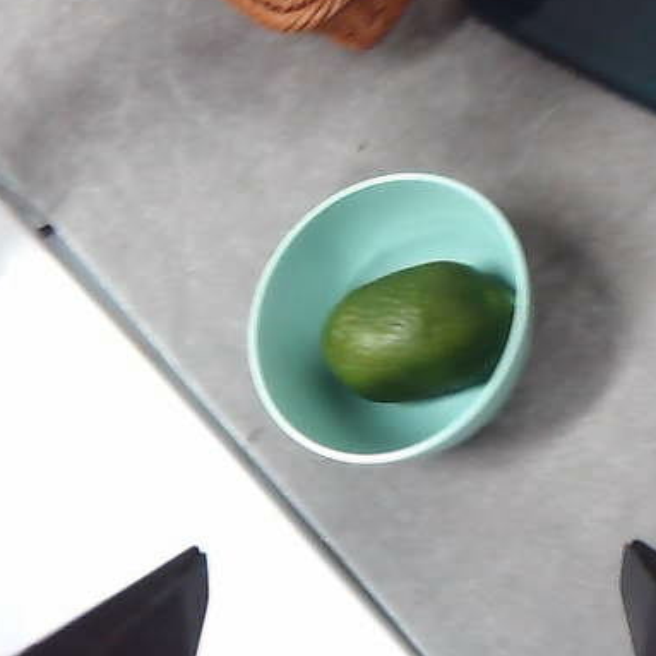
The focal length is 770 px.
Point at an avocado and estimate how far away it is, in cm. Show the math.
Pixel: (418, 329)
Edges: (405, 269), (436, 396)
Apparent span = sqrt((436 - 405)^2 + (396 - 269)^2) = 131 px
Real span ≈ 5.4 cm
Depth = focal length * real span / apparent span = 770 * 5.4 / 131 = 31.7 cm
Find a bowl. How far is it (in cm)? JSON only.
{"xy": [317, 377], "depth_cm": 34.4}
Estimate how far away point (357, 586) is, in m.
0.339
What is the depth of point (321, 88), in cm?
42.3
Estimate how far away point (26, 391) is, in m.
0.447
